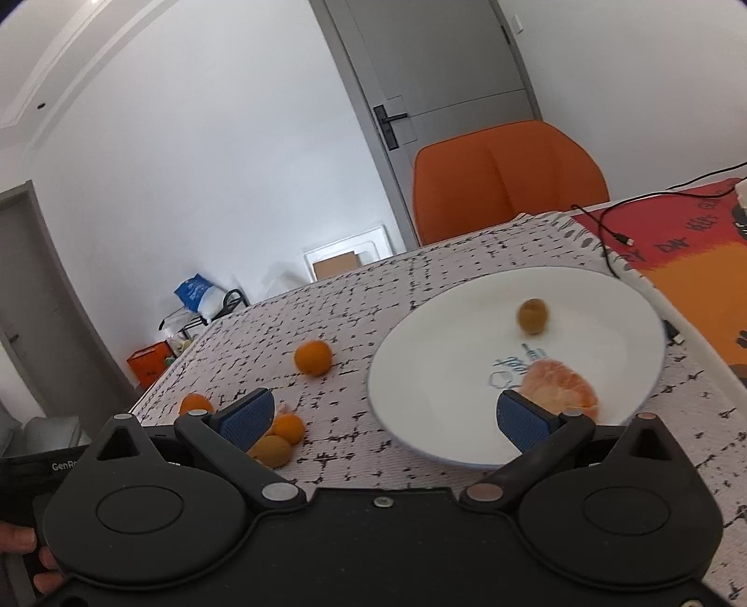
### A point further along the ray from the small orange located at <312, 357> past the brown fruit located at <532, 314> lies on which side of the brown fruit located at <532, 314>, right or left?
Right.

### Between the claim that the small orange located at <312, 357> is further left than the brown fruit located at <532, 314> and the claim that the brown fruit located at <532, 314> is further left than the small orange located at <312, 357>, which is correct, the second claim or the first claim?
The first claim.

